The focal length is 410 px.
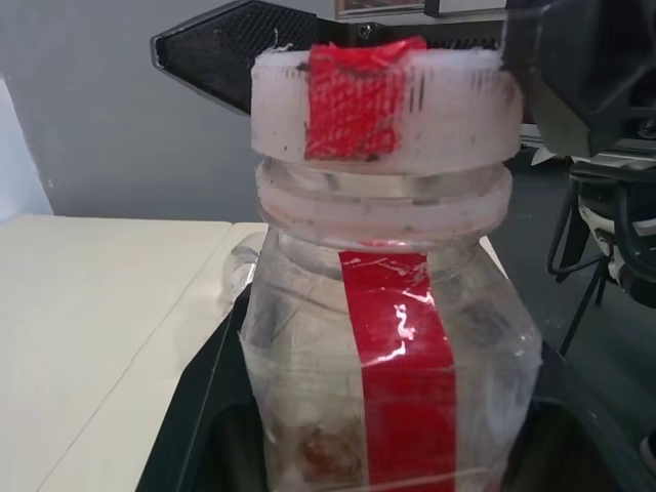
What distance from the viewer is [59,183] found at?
2.406ft

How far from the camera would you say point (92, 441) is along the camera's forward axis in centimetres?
30.8

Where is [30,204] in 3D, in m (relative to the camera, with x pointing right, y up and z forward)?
(-0.553, 0.081, 0.746)

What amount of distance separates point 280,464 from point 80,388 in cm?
37.2

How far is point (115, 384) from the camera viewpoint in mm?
358

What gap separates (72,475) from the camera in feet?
0.932

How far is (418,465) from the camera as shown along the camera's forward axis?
60mm

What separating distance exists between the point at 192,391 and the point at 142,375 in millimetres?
352

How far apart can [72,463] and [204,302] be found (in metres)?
0.206

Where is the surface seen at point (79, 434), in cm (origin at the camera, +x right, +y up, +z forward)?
(-19.4, -14.6, 31.4)

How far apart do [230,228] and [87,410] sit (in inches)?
14.43

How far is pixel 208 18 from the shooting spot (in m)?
0.093

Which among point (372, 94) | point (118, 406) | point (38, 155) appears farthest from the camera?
point (38, 155)

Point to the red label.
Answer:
(405,390)

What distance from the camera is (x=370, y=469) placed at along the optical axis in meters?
0.060

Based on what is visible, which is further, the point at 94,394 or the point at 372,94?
the point at 94,394

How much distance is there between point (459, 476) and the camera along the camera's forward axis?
6.2 cm

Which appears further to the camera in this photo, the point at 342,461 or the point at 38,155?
the point at 38,155
